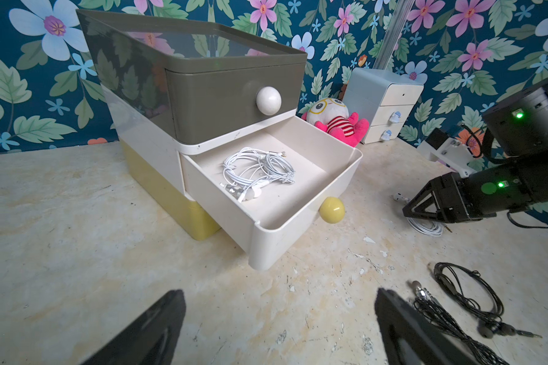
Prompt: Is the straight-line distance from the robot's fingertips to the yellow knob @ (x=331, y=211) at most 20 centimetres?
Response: yep

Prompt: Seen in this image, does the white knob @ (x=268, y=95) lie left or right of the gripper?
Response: left

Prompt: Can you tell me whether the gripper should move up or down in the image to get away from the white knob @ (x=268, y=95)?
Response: down

